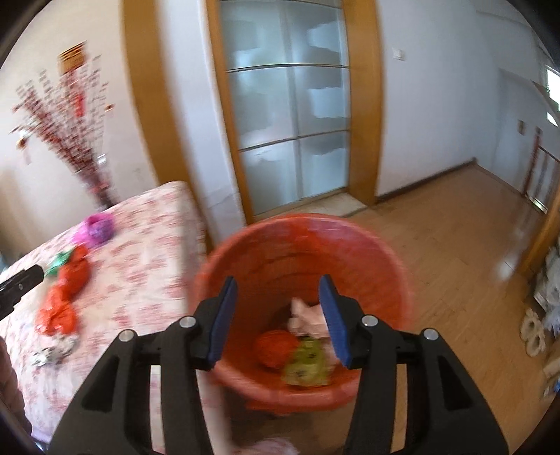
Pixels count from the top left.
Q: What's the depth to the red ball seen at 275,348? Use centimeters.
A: 37.1cm.
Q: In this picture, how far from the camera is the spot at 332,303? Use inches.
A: 3.6in.
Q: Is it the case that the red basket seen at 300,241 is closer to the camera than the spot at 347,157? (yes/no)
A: Yes.
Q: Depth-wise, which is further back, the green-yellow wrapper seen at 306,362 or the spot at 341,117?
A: The spot at 341,117.
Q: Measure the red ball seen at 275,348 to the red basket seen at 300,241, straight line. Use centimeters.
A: 21.5cm.
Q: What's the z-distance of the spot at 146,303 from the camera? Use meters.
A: 0.230m.
